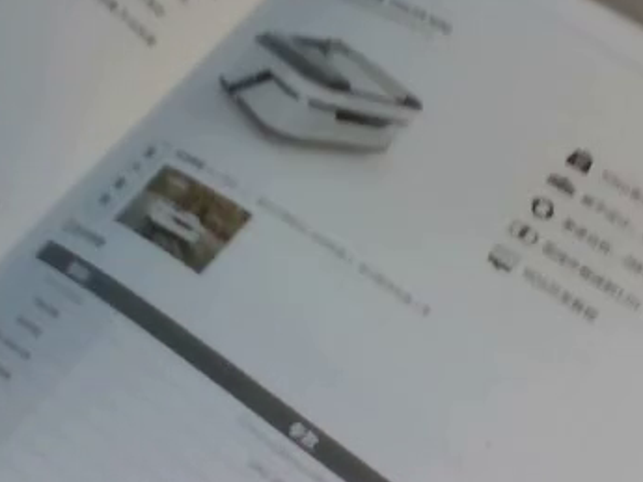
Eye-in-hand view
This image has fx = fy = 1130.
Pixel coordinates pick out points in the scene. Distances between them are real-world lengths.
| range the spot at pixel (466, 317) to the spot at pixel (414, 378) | 2.5 cm. |
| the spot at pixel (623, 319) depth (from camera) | 33.3 cm. |
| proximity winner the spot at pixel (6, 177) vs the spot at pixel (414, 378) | The spot at pixel (414, 378). |
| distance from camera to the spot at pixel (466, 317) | 33.5 cm. |
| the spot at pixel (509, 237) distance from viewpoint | 34.7 cm. |
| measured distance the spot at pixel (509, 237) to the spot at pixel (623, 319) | 4.1 cm. |
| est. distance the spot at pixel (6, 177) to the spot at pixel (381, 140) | 12.5 cm. |
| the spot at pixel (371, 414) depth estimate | 32.2 cm. |
